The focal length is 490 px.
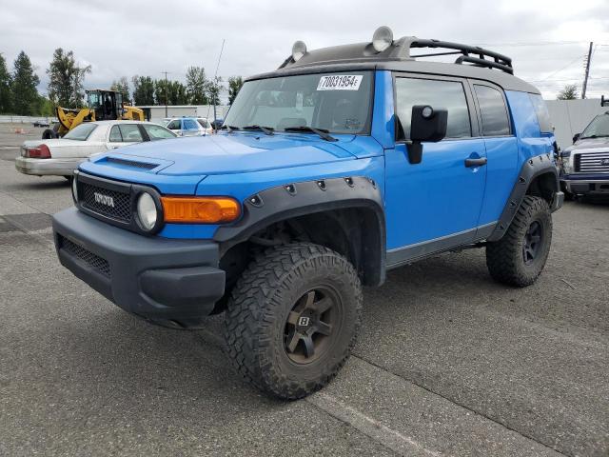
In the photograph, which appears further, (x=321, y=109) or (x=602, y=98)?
(x=602, y=98)

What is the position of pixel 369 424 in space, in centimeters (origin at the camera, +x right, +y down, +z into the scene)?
(34, 102, 256)

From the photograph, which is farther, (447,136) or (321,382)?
(447,136)

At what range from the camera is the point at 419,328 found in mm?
3781

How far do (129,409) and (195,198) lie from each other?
1.24 meters

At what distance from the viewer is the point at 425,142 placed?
338cm

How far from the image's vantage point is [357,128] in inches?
127

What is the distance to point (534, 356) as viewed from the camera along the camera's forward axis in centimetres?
334

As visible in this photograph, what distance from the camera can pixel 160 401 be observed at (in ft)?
9.03

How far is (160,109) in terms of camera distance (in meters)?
58.1

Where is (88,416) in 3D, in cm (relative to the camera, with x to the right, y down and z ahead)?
(-115, 99, 259)

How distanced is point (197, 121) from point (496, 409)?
22114 millimetres

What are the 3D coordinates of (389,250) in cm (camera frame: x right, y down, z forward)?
(57, 15, 329)

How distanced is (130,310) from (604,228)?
7.86 meters

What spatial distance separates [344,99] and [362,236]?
0.96 m

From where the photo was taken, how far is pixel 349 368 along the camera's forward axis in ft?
10.3

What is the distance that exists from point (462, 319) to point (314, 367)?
1701mm

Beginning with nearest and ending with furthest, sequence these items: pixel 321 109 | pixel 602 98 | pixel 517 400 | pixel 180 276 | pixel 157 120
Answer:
pixel 180 276 < pixel 517 400 < pixel 321 109 < pixel 602 98 < pixel 157 120

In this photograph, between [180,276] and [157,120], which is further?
[157,120]

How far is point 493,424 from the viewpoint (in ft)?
8.43

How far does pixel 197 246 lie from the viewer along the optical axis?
7.82ft

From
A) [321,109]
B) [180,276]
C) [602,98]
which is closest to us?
[180,276]

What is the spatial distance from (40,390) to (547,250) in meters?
4.52
